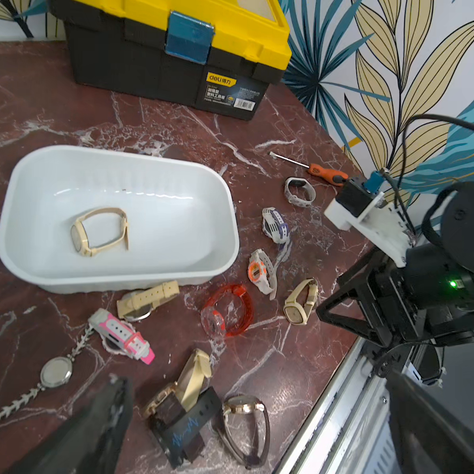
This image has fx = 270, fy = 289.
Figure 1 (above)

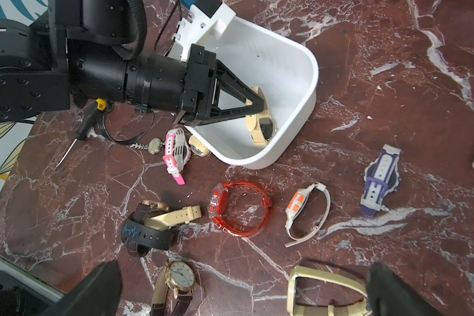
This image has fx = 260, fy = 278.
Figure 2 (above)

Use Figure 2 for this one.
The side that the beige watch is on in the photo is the right.
